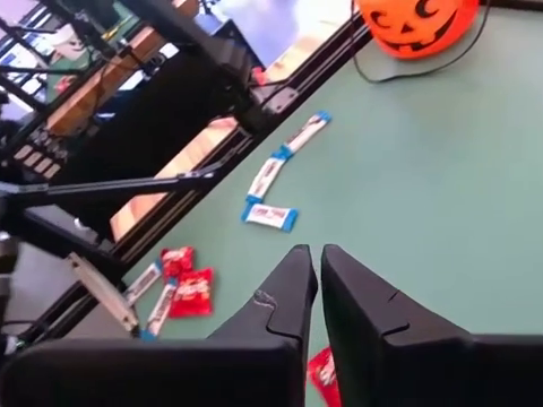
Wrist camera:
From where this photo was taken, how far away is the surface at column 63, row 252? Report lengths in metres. The camera is 0.598 metres from the surface at column 63, row 252.
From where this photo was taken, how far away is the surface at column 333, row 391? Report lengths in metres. The camera is 0.367 metres from the surface at column 333, row 391.
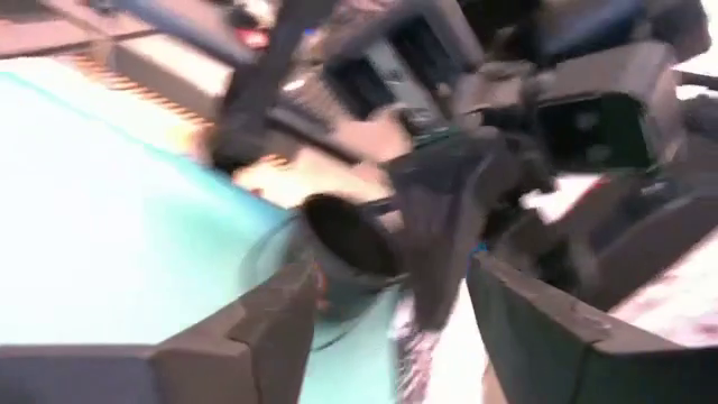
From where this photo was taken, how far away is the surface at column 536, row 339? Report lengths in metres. The camera is 0.072 metres from the surface at column 536, row 339.
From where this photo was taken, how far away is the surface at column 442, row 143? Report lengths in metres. The camera is 0.164 metres from the surface at column 442, row 143.
